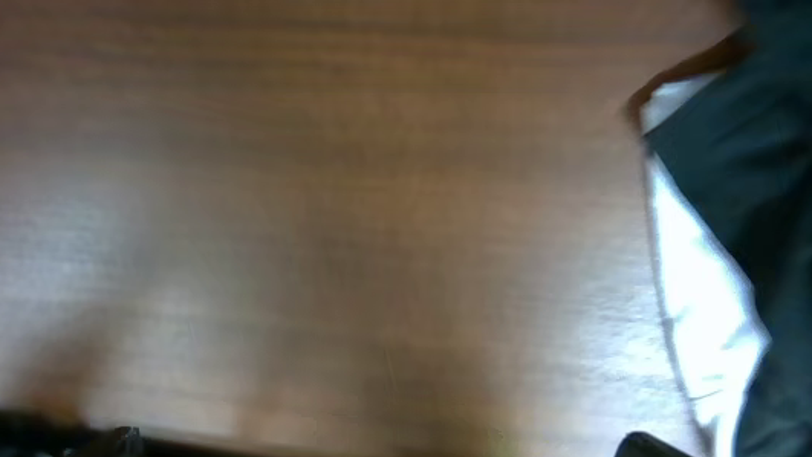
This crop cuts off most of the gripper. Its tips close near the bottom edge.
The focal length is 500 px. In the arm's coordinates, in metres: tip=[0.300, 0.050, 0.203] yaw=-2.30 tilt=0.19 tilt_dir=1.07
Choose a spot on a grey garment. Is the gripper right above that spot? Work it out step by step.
Grey garment: pixel (762, 145)
Where the gripper would land: (450, 166)
Gap right in the image ≈ 0.147 m
Gap up in the image ≈ 0.024 m
Image right, in the arm's axes = (cos(yaw), sin(yaw)) = (cos(-2.30), sin(-2.30)) = (-0.666, -0.746)
Image up, in the arm's axes = (-sin(yaw), cos(yaw)) = (0.746, -0.666)
Move = gap right · image right + gap up · image up = 0.147 · (-0.666, -0.746) + 0.024 · (0.746, -0.666) = (-0.080, -0.126) m
Target = tip + move = (0.300, 0.050) + (-0.080, -0.126) = (0.220, -0.076) m
Length of the move = √((-0.080)² + (-0.126)²) = 0.149 m
Lined up (within 0.02 m)? 0.149 ≥ 0.02, so no
